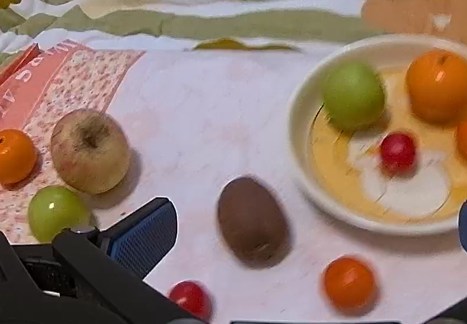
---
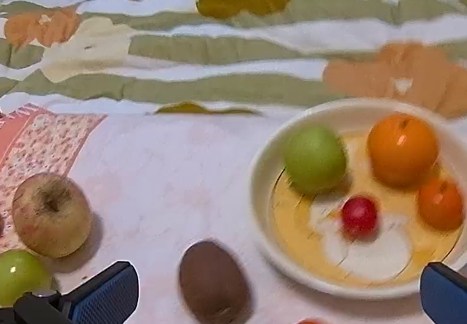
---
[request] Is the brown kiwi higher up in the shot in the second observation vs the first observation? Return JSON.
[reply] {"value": "no"}
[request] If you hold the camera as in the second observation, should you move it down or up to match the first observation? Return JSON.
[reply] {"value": "down"}
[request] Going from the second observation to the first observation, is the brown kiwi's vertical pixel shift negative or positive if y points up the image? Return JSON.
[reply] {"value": "positive"}
